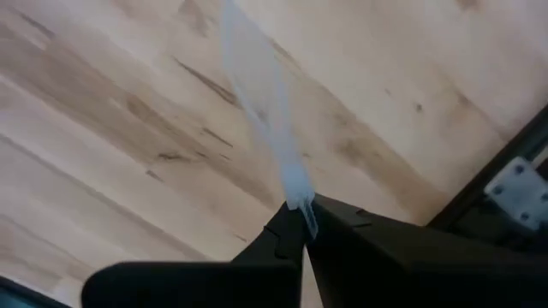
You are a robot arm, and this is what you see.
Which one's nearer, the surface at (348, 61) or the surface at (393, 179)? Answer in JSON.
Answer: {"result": "surface at (348, 61)"}
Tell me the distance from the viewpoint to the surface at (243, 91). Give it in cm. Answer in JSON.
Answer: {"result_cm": 26.4}
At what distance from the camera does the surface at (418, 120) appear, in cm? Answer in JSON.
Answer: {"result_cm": 29.1}
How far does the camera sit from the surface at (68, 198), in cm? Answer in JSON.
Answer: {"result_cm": 27.5}
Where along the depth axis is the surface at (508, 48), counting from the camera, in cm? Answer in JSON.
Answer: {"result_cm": 27.9}
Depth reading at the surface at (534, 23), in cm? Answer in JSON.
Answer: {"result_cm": 27.5}
